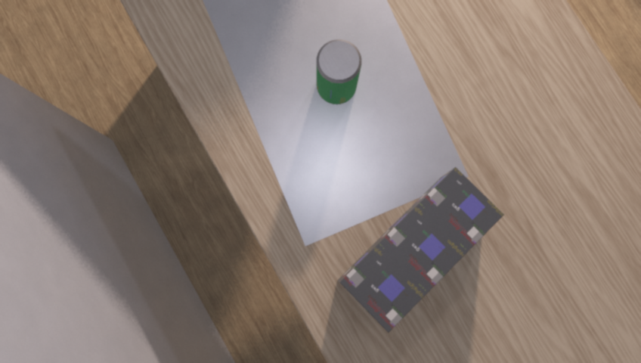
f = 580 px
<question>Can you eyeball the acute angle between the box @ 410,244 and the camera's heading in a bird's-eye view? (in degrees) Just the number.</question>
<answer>45</answer>
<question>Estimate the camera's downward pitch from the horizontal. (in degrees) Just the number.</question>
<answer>82</answer>
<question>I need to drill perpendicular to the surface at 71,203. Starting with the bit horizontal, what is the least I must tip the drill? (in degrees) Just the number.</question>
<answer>0</answer>
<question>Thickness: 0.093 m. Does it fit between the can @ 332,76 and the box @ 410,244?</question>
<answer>Yes</answer>
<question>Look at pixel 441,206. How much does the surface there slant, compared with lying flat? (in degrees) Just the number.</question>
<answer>0</answer>
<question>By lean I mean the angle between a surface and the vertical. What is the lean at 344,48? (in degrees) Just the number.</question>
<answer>90</answer>
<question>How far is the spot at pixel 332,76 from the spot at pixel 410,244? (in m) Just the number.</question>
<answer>0.263</answer>
